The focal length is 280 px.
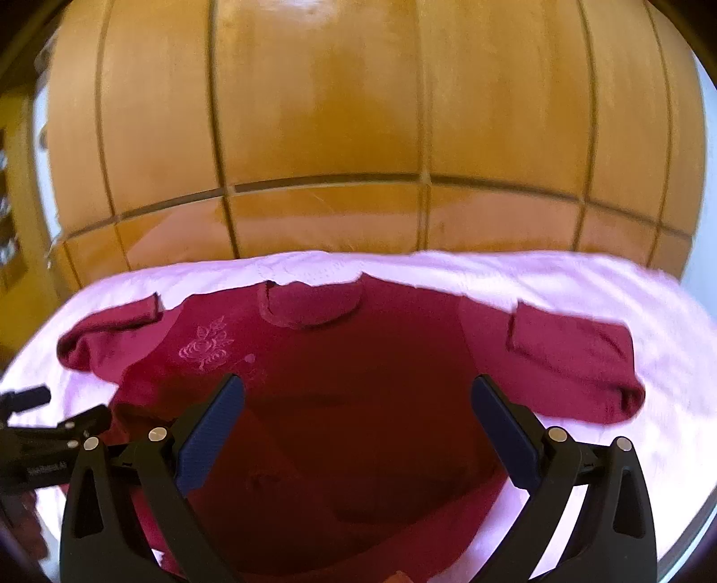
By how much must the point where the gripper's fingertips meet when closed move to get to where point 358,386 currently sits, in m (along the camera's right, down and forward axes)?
(-0.002, 0.040, 0.110)

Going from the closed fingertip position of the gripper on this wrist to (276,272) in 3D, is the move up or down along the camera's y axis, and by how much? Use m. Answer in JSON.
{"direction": "up", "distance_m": 0.081}

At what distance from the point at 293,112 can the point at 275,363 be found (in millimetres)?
436

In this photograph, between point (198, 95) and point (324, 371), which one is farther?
point (198, 95)

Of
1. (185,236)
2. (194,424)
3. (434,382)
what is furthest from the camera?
(185,236)

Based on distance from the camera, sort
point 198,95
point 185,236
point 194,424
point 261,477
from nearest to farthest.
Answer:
point 194,424 < point 261,477 < point 198,95 < point 185,236

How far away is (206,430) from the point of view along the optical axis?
74 mm

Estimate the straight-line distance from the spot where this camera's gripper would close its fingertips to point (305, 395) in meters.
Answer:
0.120

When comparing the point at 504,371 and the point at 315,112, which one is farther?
the point at 315,112

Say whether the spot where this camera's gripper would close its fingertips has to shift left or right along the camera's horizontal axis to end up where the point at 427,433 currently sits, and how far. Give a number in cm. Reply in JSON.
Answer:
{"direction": "right", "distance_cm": 5.2}

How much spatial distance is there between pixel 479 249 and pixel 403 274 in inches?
9.58

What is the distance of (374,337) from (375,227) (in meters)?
0.306

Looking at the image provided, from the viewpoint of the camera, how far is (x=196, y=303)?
336mm

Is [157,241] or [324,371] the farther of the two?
[157,241]

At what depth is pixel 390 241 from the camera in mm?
553

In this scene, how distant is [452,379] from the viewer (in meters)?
0.244

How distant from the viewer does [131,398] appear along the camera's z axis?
208mm

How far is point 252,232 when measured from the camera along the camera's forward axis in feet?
1.794

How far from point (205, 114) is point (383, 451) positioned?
0.623 m

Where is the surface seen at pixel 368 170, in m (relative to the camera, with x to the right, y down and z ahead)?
(0.015, -0.240, 0.477)

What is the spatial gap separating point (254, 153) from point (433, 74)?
1.215 ft

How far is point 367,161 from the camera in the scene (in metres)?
0.467

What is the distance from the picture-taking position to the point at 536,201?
1.585 feet

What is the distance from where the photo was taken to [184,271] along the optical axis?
458 mm

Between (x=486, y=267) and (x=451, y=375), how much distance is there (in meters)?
0.263

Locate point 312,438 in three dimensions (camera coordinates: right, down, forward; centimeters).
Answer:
(-3.7, 10.7, 19.5)

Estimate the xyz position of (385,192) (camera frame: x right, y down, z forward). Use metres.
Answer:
(0.047, -0.205, 0.499)
